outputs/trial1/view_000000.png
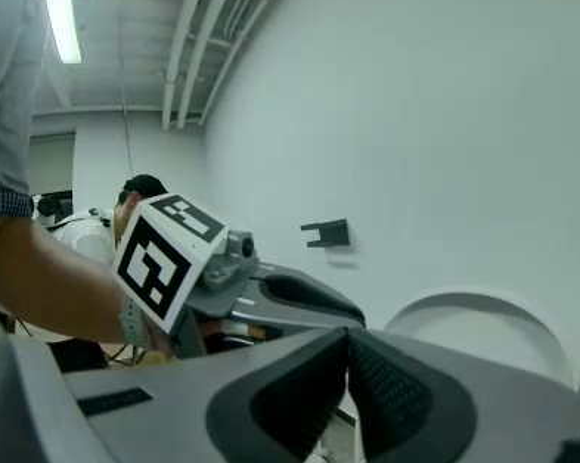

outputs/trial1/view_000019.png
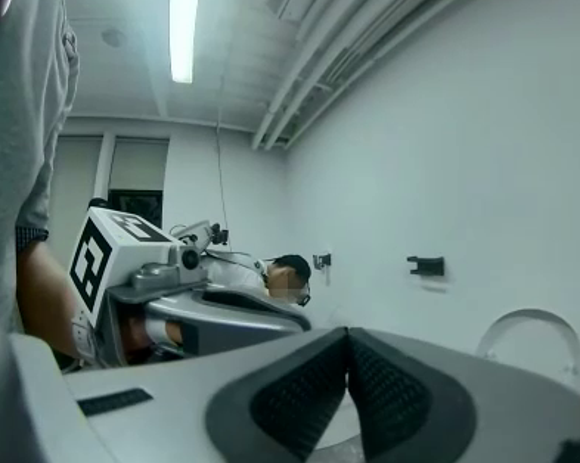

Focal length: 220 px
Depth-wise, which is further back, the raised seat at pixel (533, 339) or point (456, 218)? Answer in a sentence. Point (456, 218) sits farther back.
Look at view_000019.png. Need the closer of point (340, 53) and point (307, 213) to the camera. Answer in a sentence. It looks like point (340, 53) is nearer.
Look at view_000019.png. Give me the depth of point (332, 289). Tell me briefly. 190.9 centimeters from the camera.
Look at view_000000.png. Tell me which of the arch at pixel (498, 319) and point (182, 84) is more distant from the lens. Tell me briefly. Point (182, 84), I'd say.
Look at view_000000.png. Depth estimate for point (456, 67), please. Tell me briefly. 35.1 centimeters from the camera.
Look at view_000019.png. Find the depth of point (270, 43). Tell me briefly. 157.7 centimeters.
